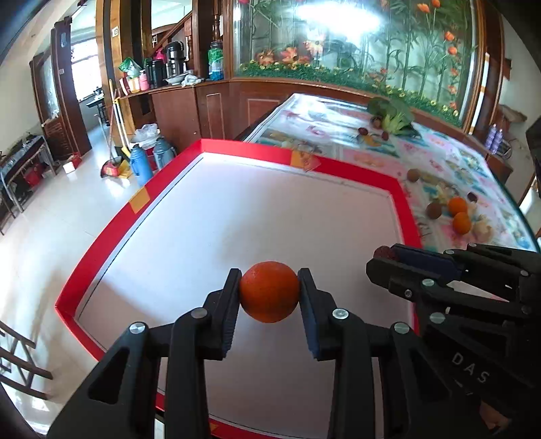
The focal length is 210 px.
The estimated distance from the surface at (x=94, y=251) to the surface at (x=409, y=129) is 25 in.
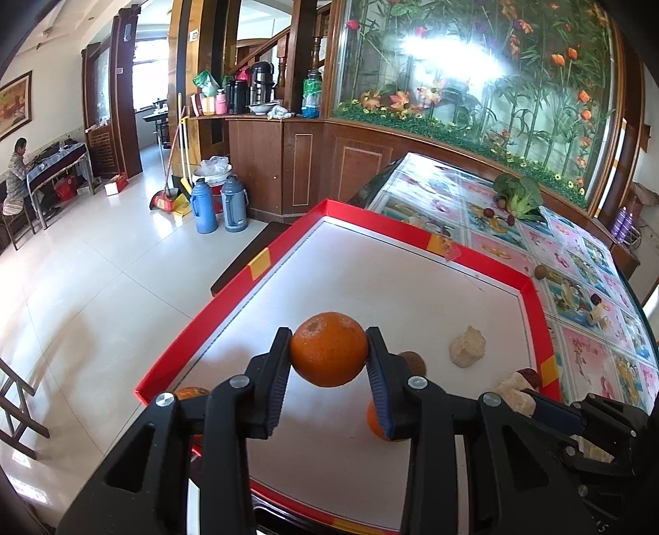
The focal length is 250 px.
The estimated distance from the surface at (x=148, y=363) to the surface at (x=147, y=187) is 84 in.
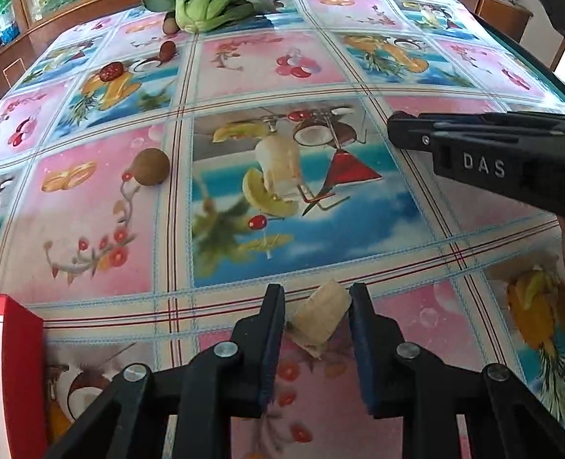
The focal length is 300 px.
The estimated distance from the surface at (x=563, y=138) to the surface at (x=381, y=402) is 5 in.
